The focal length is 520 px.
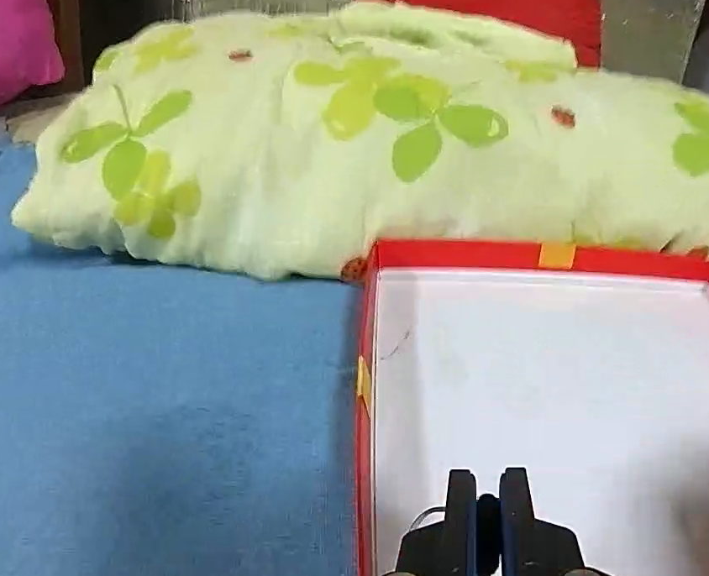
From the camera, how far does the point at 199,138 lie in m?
0.33

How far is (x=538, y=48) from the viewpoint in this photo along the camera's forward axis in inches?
22.38

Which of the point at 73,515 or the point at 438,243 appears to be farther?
the point at 438,243

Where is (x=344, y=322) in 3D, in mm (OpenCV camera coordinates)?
(-6, 21, 318)

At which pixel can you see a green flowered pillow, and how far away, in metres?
(395, 153), 0.320 metres

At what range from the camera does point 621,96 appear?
0.34 metres

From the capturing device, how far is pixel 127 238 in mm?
343

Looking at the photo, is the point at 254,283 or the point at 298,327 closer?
the point at 298,327

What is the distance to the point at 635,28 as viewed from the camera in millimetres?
746

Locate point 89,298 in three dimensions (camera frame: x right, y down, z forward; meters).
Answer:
(-0.201, 0.002, 0.351)

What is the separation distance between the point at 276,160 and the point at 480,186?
132 millimetres

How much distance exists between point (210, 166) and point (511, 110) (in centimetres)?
19.8

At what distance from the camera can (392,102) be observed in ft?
1.06

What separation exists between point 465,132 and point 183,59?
0.24m

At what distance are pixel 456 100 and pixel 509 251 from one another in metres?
0.11

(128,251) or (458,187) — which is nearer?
(458,187)

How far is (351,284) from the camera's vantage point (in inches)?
13.68

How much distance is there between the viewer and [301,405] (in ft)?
0.88
